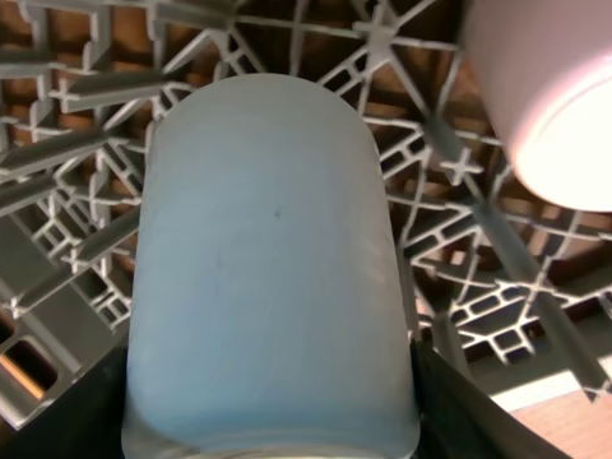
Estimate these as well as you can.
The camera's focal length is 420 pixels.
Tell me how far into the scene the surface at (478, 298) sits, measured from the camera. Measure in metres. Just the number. 0.239
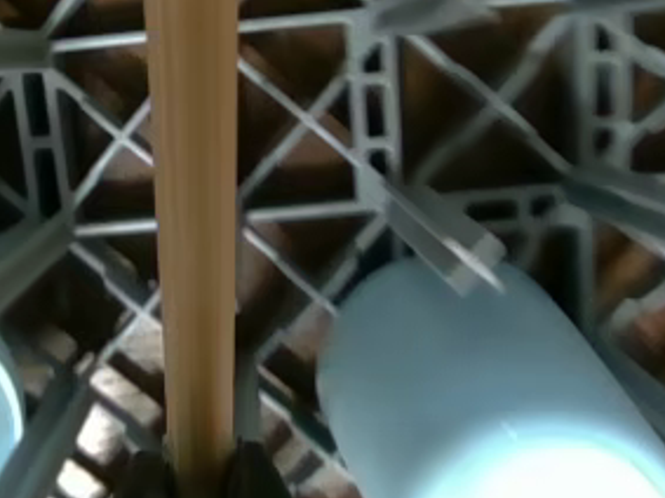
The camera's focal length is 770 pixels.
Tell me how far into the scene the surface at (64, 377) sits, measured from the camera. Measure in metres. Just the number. 0.235
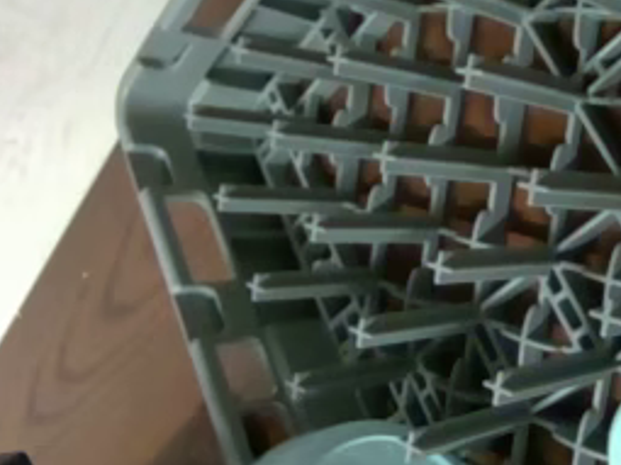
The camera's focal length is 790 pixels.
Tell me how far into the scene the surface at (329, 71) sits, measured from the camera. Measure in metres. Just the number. 0.439
